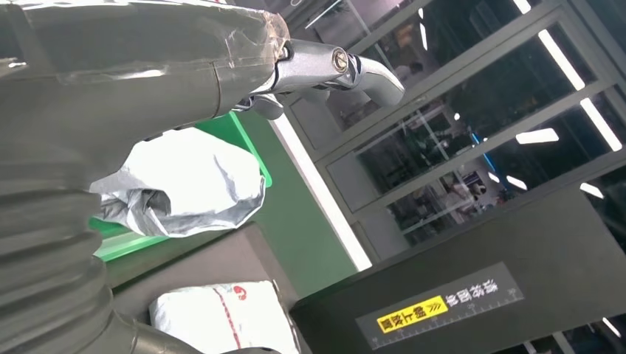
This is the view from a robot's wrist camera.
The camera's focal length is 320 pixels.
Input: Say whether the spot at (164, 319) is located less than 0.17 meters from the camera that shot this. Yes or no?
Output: no
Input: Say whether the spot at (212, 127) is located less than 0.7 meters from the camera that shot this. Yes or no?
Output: yes
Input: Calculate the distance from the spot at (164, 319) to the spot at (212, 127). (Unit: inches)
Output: approx 11.2 inches
